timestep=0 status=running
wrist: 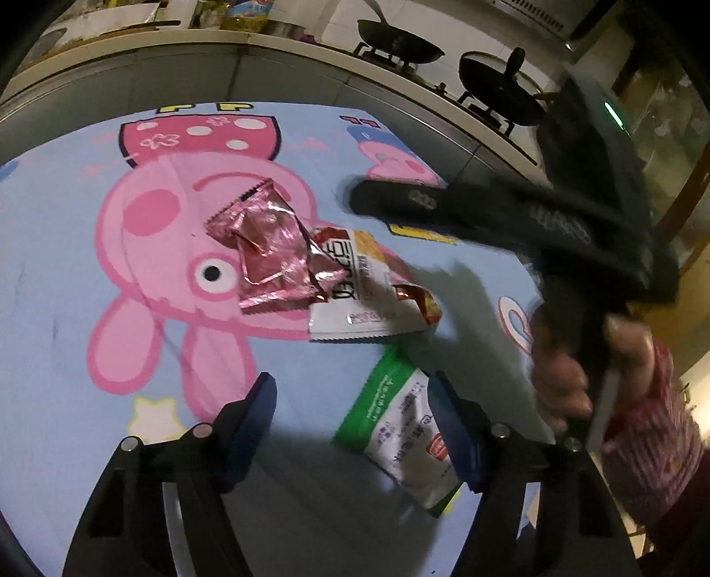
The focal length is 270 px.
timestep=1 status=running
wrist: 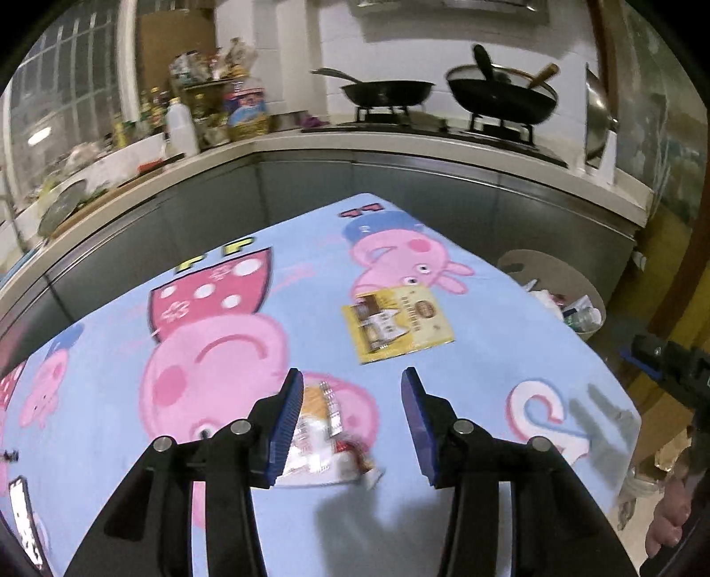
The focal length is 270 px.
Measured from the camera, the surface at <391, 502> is 156mm away.
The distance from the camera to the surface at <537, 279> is 426mm.
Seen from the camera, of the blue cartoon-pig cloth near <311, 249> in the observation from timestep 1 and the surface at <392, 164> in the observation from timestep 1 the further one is the surface at <392, 164> in the observation from timestep 1.
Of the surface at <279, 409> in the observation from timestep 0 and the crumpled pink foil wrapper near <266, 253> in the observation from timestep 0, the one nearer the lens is the surface at <279, 409> in the observation from timestep 0.
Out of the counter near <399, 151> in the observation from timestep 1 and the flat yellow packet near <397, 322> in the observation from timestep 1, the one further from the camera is the counter.
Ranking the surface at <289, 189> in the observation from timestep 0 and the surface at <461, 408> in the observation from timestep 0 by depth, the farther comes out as the surface at <289, 189> in the observation from timestep 0.
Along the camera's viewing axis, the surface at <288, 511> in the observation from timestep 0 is 95mm out.
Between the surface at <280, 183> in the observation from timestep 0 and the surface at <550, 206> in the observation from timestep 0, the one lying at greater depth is the surface at <280, 183> in the observation from timestep 0.
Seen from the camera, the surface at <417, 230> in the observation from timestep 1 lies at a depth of 408mm.
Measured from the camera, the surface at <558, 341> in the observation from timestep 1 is 239mm away.
